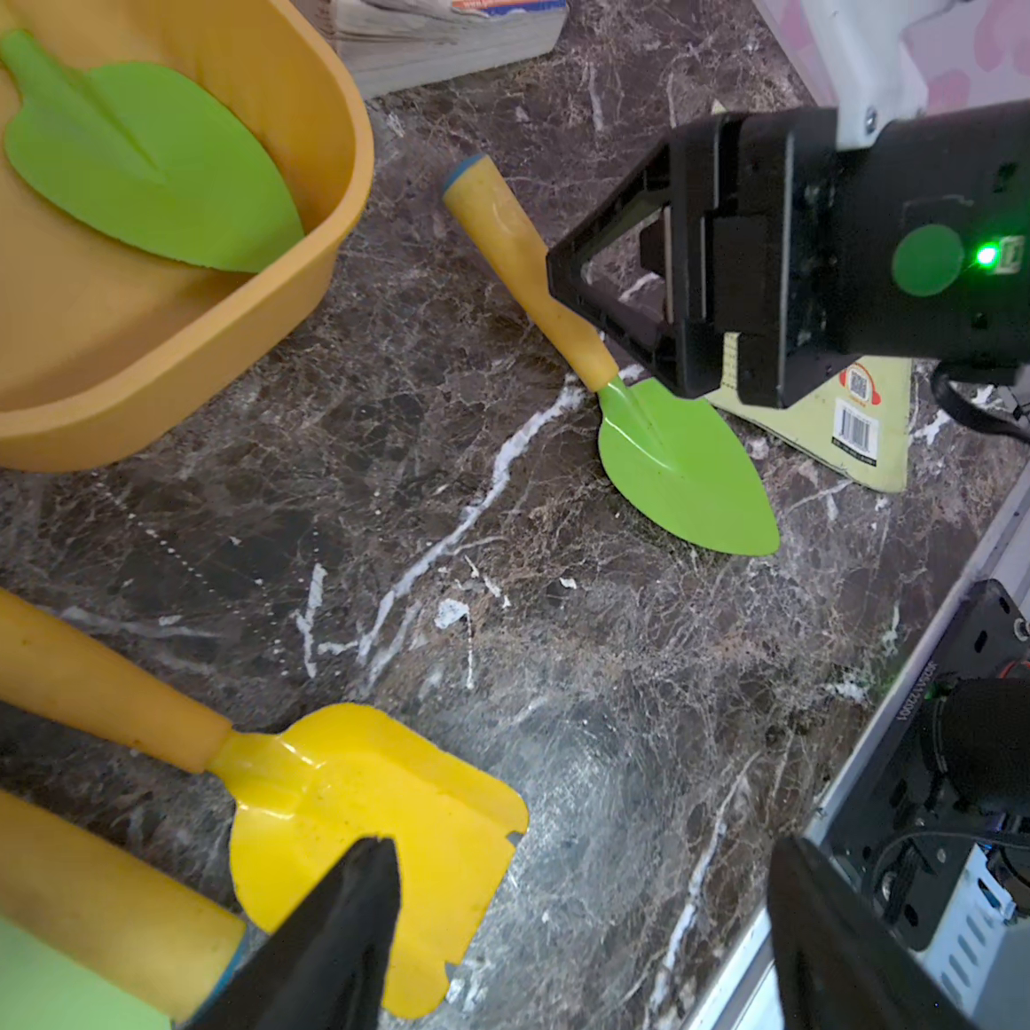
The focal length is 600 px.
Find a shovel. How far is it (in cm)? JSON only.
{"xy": [675, 459], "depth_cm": 29.3}
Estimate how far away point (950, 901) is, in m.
0.309
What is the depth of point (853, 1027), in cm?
7.2
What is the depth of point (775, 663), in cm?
30.0
